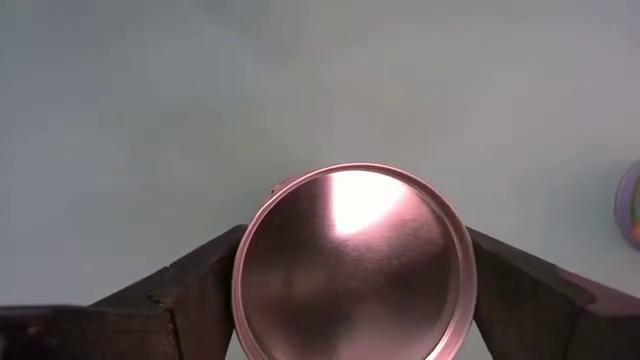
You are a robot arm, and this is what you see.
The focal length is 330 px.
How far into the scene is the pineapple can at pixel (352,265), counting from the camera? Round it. Approx. 3in
